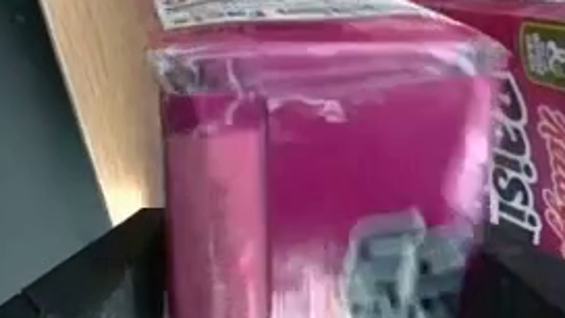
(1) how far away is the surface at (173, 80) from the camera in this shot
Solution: roughly 8.0cm
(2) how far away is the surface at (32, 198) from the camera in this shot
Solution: roughly 33.6cm
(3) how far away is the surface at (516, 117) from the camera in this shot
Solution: roughly 13.6cm
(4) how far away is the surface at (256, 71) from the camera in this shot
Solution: roughly 8.1cm
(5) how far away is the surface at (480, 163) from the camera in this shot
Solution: roughly 9.0cm
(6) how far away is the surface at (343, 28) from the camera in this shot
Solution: roughly 8.8cm
